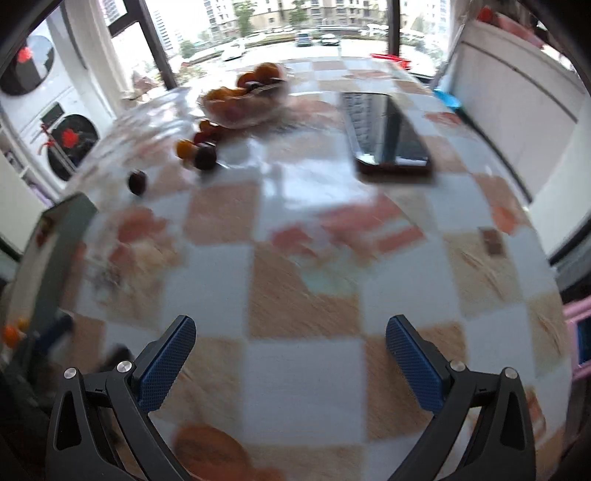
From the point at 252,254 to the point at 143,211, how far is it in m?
0.139

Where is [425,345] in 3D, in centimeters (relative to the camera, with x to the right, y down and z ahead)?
(5.6, 3.8, 7.7)

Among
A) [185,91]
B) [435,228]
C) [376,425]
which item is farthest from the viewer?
[185,91]

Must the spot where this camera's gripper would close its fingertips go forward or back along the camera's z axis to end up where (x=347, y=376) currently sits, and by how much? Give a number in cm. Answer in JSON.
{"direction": "back", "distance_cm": 2.3}

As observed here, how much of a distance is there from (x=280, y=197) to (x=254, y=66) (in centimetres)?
46.4

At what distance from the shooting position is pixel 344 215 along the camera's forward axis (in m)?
0.155

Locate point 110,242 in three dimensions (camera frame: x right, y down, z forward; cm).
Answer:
(-18.8, -1.2, 18.5)

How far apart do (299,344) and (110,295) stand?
0.168 metres

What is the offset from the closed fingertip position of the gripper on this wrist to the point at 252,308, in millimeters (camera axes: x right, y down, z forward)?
(-23, -3, 3)

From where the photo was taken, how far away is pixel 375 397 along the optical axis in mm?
97

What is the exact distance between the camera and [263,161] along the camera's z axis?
7.83 inches

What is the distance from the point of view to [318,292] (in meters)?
0.132

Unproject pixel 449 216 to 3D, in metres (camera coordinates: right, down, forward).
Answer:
(0.123, -0.028, 0.142)

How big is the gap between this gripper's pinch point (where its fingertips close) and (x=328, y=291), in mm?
26

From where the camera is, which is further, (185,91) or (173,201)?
(185,91)

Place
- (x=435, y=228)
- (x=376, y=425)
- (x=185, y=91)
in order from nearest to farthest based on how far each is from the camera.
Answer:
(x=376, y=425)
(x=435, y=228)
(x=185, y=91)

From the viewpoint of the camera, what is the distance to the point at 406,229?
0.468 ft

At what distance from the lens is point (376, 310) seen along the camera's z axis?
0.396 ft

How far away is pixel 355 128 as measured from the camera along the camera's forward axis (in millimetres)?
196

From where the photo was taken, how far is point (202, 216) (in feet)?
0.578

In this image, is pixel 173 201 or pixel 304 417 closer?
pixel 304 417

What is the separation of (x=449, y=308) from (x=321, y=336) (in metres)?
0.082

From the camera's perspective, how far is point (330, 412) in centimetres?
9.7

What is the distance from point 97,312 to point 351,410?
0.706 feet

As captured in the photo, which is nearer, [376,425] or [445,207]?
[376,425]

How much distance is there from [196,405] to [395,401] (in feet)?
0.374

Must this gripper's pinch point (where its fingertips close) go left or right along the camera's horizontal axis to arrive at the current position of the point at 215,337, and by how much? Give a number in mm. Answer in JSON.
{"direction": "left", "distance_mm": 46}
